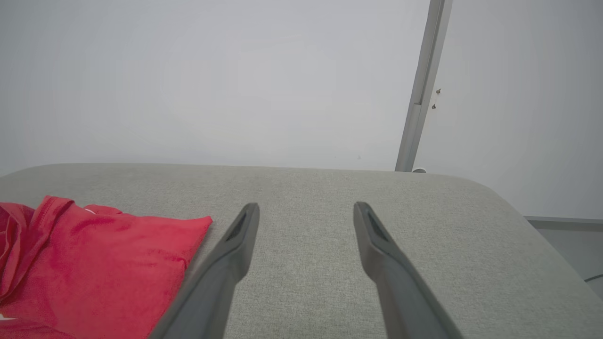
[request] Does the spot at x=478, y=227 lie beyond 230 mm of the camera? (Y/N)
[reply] Y
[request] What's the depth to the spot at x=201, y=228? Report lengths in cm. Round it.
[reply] 29
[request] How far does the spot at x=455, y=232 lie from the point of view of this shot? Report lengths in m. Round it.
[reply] 0.31
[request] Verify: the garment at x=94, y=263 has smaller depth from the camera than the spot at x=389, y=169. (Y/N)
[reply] Y
